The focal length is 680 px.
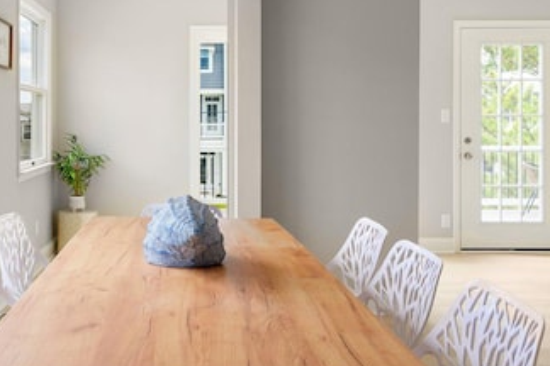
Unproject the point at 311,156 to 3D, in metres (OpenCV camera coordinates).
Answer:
(0.23, -0.17, 4.46)

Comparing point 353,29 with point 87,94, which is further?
point 87,94

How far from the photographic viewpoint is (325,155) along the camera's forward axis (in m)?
4.47

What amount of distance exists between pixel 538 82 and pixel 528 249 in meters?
1.54

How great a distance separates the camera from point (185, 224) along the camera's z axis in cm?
206

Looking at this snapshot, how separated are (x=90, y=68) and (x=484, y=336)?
5022mm

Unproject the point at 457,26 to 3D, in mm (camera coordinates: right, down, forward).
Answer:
(1643, -1437, 6496)

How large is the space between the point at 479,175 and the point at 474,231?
0.52 meters

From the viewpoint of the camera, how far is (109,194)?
611 centimetres

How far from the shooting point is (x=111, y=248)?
7.84 ft

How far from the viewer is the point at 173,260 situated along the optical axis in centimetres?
205

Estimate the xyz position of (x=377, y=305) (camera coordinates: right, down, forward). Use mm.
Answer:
(339, 415, 2367)

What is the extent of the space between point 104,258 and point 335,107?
2.54 m

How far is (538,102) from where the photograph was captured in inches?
260

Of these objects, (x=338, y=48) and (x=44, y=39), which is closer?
(x=338, y=48)

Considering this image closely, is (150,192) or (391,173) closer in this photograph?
(391,173)

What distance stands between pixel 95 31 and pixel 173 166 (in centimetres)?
143

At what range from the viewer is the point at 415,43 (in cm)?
448

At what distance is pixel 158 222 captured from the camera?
213cm

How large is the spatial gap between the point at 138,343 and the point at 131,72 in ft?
16.5

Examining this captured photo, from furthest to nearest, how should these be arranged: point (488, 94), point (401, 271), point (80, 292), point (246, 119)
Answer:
point (488, 94) > point (246, 119) > point (401, 271) > point (80, 292)

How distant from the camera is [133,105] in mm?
6103

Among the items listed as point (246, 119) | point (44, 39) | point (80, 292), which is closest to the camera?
point (80, 292)
